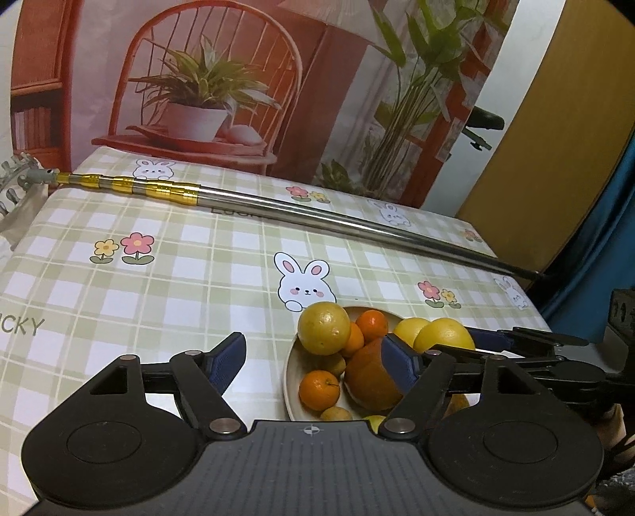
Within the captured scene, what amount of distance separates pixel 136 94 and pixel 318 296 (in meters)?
0.569

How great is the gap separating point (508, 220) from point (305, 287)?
25.27 inches

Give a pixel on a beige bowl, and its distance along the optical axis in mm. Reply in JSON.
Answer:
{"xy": [292, 381], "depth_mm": 238}

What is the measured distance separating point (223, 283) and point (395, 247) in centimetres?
29.2

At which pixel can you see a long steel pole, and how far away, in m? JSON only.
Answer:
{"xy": [318, 216], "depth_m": 0.428}

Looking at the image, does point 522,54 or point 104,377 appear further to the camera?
point 522,54

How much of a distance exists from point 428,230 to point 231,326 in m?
0.466

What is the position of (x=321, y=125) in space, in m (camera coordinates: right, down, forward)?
(0.022, -0.340, 0.653)

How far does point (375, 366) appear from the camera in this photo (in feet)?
0.752

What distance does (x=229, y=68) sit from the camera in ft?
1.644

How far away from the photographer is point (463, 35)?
51.6cm

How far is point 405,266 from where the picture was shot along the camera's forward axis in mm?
450

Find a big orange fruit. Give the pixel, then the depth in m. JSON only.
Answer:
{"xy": [369, 381], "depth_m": 0.229}

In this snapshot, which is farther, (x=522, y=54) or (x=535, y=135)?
(x=522, y=54)

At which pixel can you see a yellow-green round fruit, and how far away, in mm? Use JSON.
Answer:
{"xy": [324, 328], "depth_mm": 233}

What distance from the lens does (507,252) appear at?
693 mm

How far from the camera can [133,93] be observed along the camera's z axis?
0.466 m

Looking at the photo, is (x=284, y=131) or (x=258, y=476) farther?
(x=284, y=131)

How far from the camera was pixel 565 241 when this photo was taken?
1.861 ft

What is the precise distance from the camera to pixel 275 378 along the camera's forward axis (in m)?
0.249

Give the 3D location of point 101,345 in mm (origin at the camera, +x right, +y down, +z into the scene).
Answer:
(-182, 66, 203)
